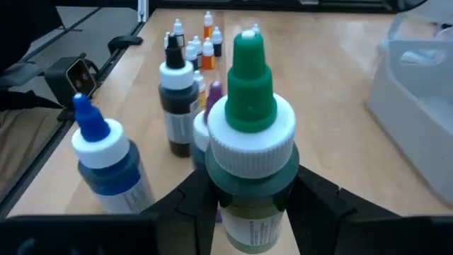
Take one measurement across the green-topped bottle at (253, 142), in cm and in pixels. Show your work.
True size ≈ 2.7 cm
Edge pixels: (209, 142), (293, 142)
Size in the image = 293 - 209 = 84 px
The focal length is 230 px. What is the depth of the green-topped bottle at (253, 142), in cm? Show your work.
Distance from the camera = focal length * true size / size in the image = 230 * 2.7 / 84 = 7.4 cm
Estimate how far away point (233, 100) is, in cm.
6.9
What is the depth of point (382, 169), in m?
0.237
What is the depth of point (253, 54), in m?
0.062
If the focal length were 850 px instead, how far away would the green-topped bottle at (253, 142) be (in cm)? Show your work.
Distance from the camera = focal length * true size / size in the image = 850 * 2.7 / 84 = 27.3 cm
